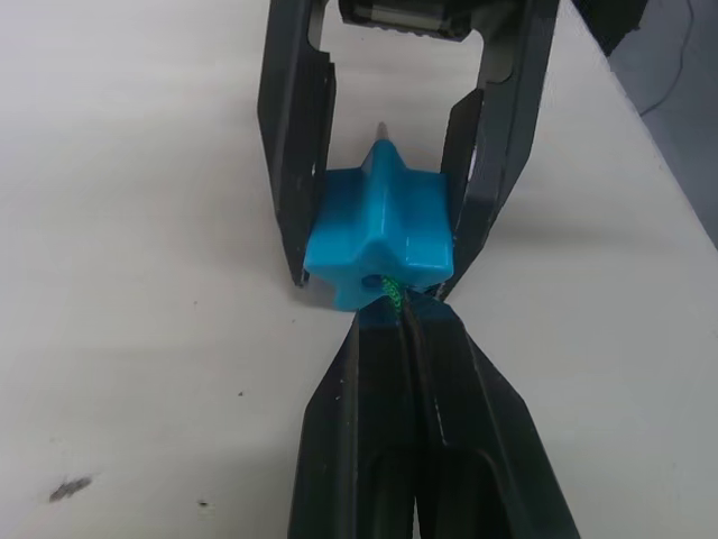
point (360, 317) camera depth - 8.7 centimetres
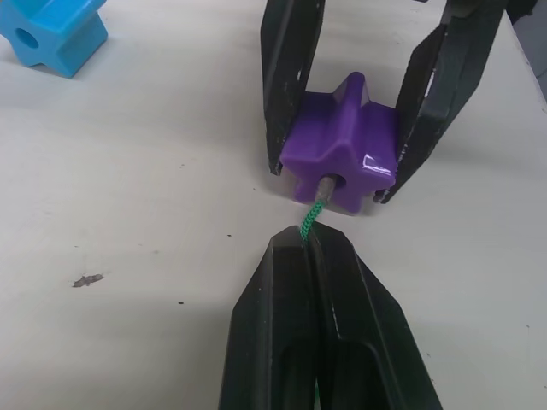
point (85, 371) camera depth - 8.3 centimetres
